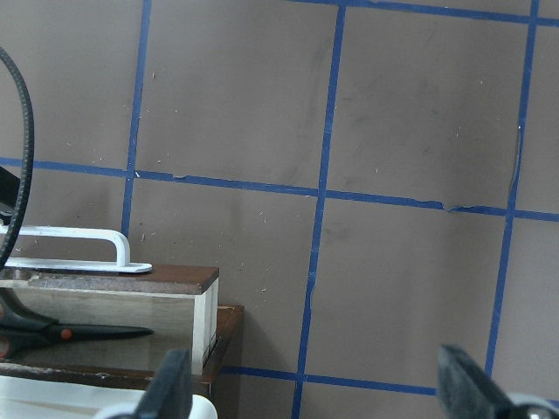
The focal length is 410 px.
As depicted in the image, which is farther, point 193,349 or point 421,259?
point 421,259

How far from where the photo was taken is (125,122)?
1.681ft

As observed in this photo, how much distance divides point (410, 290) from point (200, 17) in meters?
0.43

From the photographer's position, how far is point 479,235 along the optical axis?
510 millimetres

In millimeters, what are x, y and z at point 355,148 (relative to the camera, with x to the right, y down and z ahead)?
(93, -78, 508)

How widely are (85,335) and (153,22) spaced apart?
1.231 ft

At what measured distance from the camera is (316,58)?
503 millimetres

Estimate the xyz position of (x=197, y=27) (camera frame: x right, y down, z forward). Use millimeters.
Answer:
(-103, -228, 504)

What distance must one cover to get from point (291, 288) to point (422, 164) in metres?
0.23

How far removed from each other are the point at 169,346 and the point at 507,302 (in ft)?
1.36

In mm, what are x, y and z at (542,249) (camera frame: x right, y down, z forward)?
(330, 48, 509)

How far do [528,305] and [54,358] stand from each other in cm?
54.5

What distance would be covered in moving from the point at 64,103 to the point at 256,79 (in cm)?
24.5

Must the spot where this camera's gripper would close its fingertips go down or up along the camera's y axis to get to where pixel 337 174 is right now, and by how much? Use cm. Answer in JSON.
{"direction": "up", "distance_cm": 10.4}

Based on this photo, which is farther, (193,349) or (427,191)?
(427,191)

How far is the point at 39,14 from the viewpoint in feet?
1.66

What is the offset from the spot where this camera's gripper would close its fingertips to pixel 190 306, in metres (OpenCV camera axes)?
(-0.096, 0.031, 0.217)

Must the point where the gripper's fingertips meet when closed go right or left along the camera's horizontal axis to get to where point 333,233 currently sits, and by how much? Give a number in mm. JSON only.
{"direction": "right", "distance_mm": 54}

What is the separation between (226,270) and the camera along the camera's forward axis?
1.703 ft

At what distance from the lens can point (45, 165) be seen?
51.7 centimetres

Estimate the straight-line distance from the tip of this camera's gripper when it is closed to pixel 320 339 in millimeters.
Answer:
378

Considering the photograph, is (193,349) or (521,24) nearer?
(193,349)

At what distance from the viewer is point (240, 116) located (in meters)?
0.51

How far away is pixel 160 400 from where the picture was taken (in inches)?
4.43

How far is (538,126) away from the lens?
19.74 inches
